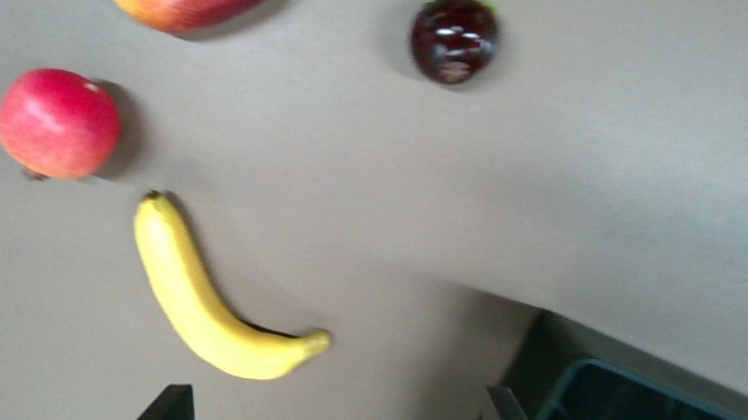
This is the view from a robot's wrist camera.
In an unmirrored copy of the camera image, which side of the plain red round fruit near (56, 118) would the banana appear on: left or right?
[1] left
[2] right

2

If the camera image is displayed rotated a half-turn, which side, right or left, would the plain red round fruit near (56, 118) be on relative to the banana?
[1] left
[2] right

2

